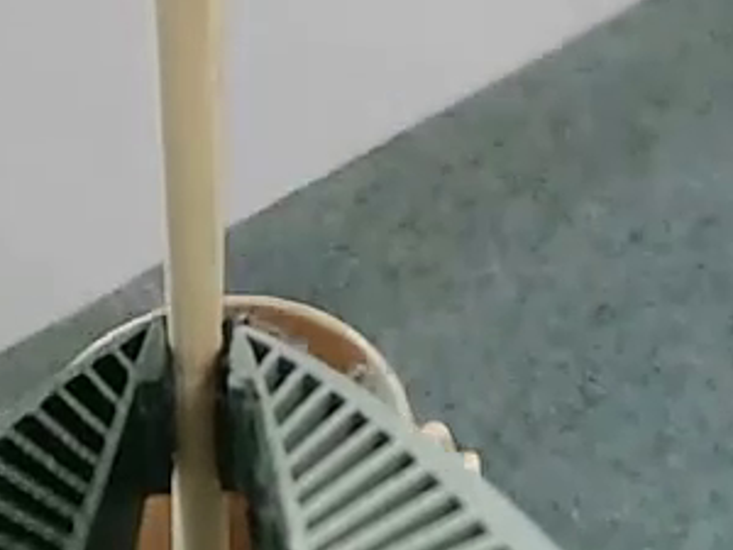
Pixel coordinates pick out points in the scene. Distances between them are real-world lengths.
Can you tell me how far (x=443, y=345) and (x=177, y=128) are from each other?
355 millimetres

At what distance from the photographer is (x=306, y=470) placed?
10.3cm

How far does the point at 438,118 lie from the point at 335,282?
130 millimetres

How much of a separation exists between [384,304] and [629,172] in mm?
133

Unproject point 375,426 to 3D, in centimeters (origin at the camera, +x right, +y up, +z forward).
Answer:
(0.1, -1.4, 10.5)

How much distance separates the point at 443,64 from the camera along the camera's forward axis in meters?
0.569

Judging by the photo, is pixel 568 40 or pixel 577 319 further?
pixel 568 40

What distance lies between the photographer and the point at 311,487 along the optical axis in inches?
3.95

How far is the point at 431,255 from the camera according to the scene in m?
0.501

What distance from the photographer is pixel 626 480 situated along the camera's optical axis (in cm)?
39.7

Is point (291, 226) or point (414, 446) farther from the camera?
point (291, 226)

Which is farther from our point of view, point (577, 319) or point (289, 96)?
point (289, 96)

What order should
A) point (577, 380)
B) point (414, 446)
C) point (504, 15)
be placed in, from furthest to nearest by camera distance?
1. point (504, 15)
2. point (577, 380)
3. point (414, 446)

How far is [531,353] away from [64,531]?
0.363m

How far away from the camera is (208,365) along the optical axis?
0.122 metres

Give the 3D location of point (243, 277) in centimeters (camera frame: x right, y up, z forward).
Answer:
(-5.7, -0.1, 51.2)

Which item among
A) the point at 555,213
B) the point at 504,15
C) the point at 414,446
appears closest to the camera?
the point at 414,446

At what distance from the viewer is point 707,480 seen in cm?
39.2

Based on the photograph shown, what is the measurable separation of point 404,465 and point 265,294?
40.1 centimetres

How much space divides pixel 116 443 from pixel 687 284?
38.5 cm

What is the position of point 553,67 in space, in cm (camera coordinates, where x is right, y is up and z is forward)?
(10.0, 11.1, 59.8)

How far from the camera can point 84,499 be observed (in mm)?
99

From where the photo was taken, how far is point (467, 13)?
56.0cm
